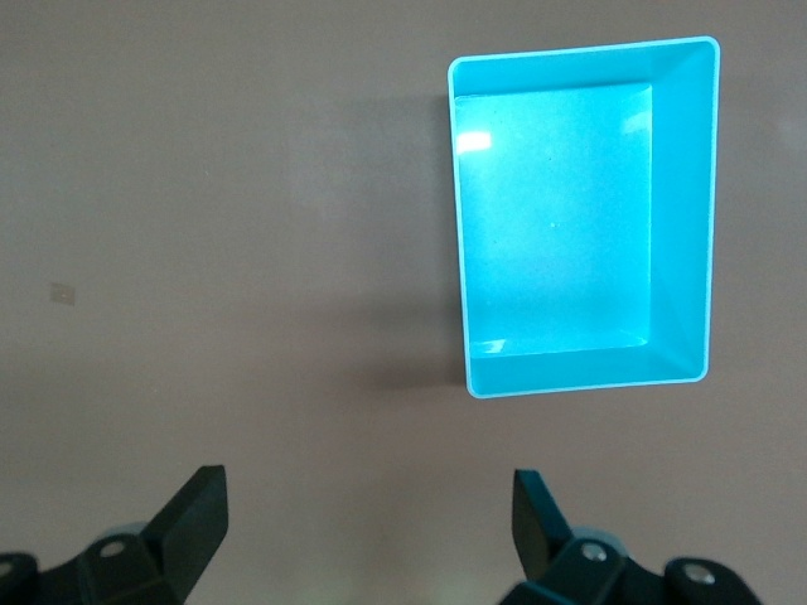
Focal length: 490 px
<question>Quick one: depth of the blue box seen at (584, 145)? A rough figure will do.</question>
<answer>The blue box seen at (584, 145) lies at roughly 534 mm from the camera.</answer>
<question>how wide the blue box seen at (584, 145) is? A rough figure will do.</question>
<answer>Edge to edge, the blue box seen at (584, 145) spans 250 mm.</answer>
